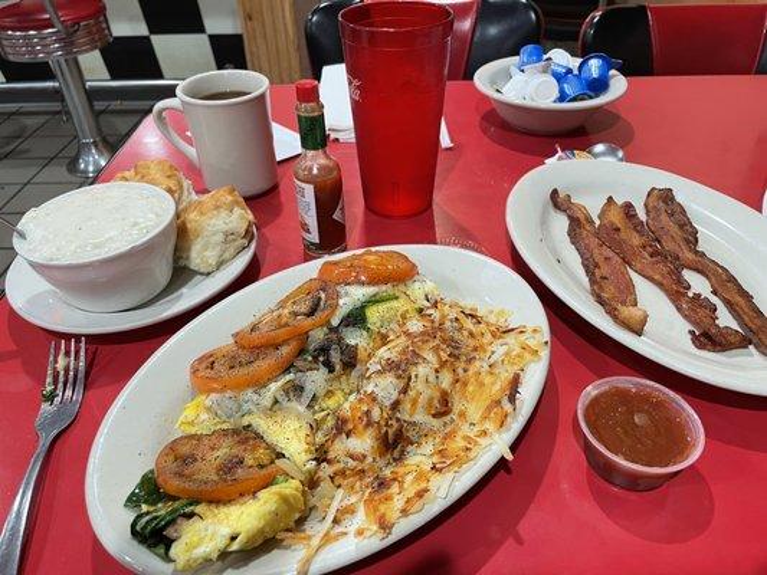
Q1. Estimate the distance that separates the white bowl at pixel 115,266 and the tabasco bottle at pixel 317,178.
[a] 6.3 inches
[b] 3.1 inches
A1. a

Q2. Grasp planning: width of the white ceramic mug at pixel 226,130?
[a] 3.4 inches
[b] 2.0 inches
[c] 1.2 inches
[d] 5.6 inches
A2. a

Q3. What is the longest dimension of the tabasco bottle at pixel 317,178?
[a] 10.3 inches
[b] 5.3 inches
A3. b

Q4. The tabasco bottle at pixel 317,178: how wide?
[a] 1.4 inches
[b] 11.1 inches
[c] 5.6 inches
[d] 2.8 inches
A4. a

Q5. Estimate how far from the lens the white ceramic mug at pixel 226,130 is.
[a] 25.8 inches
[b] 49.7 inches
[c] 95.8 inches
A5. a

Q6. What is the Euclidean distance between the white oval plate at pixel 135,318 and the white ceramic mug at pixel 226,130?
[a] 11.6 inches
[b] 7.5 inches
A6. b

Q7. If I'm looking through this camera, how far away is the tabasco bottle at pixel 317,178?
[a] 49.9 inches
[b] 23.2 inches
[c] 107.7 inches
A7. b

